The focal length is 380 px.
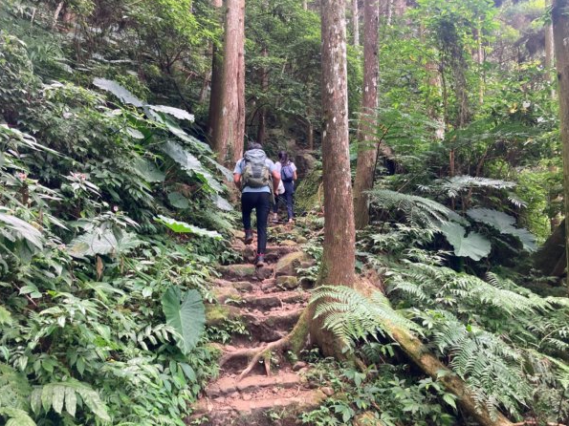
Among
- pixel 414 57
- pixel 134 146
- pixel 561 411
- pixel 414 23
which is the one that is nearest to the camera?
pixel 561 411

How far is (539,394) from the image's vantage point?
3337 millimetres

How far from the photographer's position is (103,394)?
2.64 m

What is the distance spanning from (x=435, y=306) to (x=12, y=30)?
20.4 ft

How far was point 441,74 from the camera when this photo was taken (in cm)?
789

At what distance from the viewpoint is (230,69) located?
9.09 m

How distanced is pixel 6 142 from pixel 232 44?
6.95 metres

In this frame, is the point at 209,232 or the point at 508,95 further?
the point at 508,95

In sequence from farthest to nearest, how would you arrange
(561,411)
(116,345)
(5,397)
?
(561,411) → (116,345) → (5,397)

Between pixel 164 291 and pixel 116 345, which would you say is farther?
pixel 164 291

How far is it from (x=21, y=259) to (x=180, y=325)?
5.04 feet

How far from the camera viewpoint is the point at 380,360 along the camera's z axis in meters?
4.06

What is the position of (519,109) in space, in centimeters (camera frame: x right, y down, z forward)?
(437, -193, 704)

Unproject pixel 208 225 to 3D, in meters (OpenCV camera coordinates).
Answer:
(-1.29, 0.22, 6.47)

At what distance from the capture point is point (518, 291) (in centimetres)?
505

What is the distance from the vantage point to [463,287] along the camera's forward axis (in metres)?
4.33

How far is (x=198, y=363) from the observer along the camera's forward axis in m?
3.68

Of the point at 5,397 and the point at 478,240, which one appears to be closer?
the point at 5,397

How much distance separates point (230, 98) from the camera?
906cm

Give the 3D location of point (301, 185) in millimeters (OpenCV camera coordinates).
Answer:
(521, -826, 11477)

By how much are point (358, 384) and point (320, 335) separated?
0.66 meters

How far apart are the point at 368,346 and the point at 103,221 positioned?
117 inches

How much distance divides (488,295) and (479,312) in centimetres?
48
